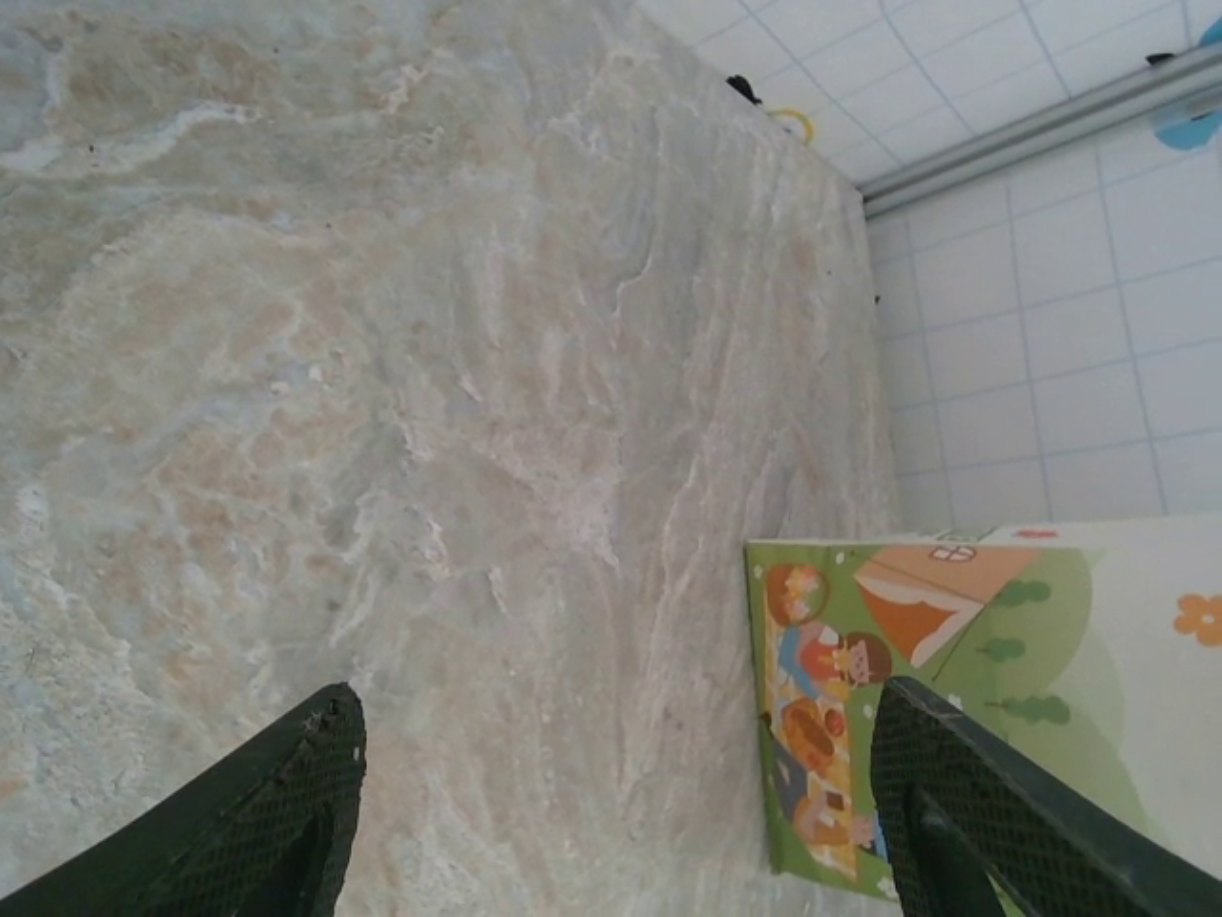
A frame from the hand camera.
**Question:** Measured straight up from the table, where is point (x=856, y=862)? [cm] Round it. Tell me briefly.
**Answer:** Its height is 6 centimeters.

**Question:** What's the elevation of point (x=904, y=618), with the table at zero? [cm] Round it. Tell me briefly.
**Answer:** Its height is 11 centimeters.

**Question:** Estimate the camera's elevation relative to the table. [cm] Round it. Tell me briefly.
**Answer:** It's 27 centimeters up.

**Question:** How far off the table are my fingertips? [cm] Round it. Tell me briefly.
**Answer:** I'd estimate 20 centimeters.

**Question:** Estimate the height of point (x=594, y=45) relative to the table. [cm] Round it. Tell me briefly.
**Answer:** Its height is 0 centimeters.

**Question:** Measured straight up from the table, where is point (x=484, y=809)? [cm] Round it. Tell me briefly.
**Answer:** It's 0 centimeters up.

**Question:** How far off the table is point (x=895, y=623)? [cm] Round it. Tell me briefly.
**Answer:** It's 10 centimeters up.

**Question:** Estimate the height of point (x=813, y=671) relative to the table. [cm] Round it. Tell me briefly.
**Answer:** Its height is 5 centimeters.

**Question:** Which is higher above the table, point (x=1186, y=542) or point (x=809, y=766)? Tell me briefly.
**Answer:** Point (x=1186, y=542) is higher.

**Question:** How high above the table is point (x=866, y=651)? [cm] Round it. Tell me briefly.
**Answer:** Its height is 9 centimeters.

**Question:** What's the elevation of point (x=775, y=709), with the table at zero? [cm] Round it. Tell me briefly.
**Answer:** Its height is 2 centimeters.

